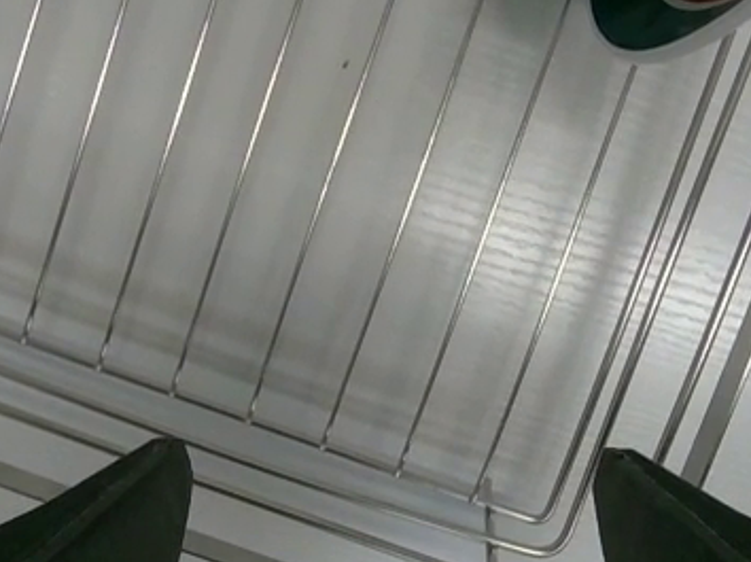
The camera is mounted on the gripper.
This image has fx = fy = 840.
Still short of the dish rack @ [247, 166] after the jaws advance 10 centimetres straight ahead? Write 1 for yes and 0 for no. 1
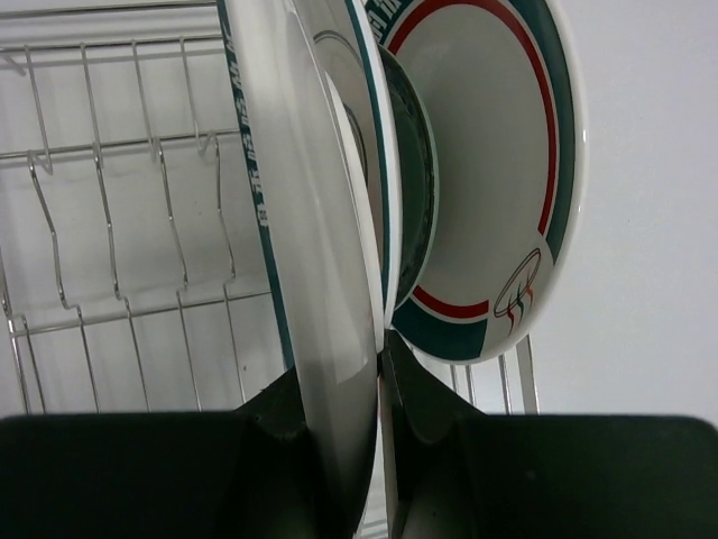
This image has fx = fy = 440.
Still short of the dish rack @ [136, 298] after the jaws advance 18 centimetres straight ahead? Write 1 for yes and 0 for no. 0
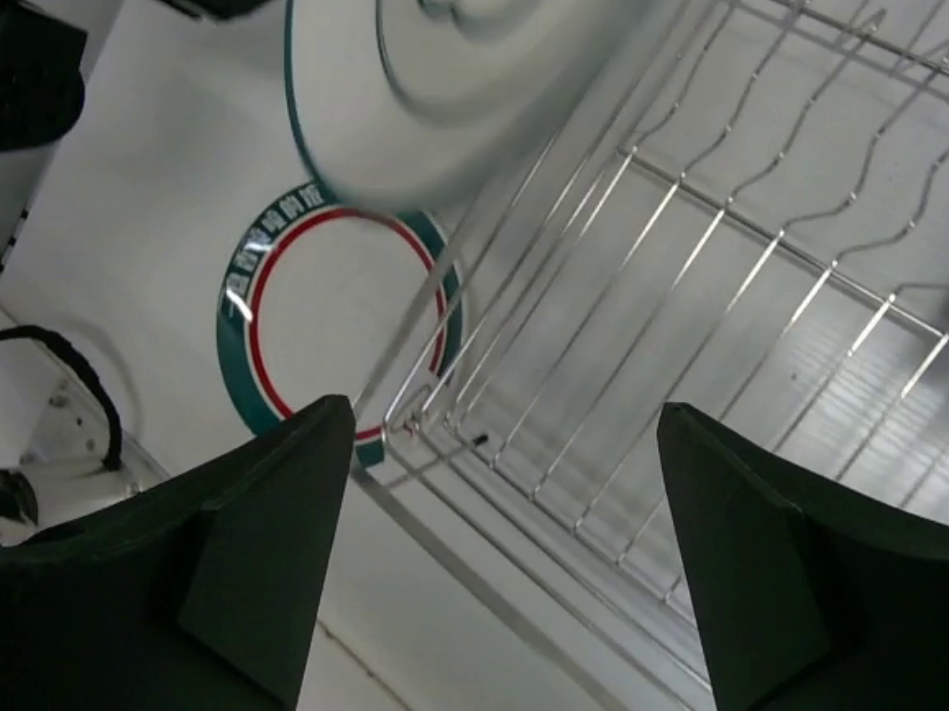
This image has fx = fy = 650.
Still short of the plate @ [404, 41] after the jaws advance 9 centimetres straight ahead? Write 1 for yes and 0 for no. 1
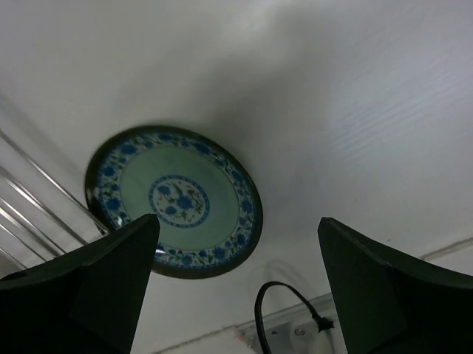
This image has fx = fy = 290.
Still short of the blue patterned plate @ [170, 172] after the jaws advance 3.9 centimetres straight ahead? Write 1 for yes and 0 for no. 1
